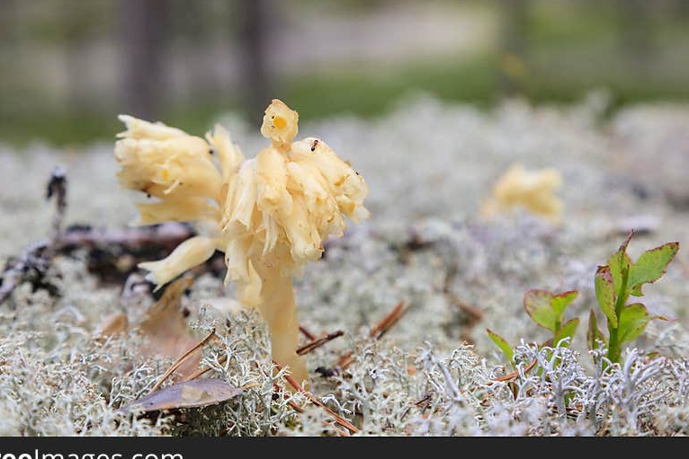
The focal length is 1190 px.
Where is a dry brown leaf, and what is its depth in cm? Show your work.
Pixel: (185, 395)
Opposite edges: (120, 410), (242, 389)
Apparent size = √((242 − 120)² + (410 − 389)²) = 124 px
Real size ≈ 2.9 cm
Distance = focal length × real size ÷ apparent size = 1190 × 2.9 ÷ 124 = 27.8 cm
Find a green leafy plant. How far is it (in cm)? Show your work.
Pixel: (621, 290)
Opposite edges: (606, 356), (665, 243)
Apparent size = √((665 − 606)² + (356 − 243)²) = 127 px
Real size ≈ 3.2 cm
Distance = focal length × real size ÷ apparent size = 1190 × 3.2 ÷ 127 = 30.0 cm
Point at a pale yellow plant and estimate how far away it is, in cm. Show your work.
Pixel: (245, 207)
Opposite edges: (123, 121), (317, 259)
Apparent size = √((317 − 123)² + (259 − 121)²) = 238 px
Real size ≈ 6.0 cm
Distance = focal length × real size ÷ apparent size = 1190 × 6.0 ÷ 238 = 30.0 cm
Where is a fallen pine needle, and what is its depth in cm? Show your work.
Pixel: (321, 405)
Opposite edges: (277, 366), (356, 433)
Apparent size = √((356 − 277)² + (433 − 366)²) = 104 px
Real size ≈ 2.5 cm
Distance = focal length × real size ÷ apparent size = 1190 × 2.5 ÷ 104 = 28.6 cm
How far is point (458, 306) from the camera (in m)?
0.389
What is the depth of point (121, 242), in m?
0.421
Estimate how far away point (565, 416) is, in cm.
28.1
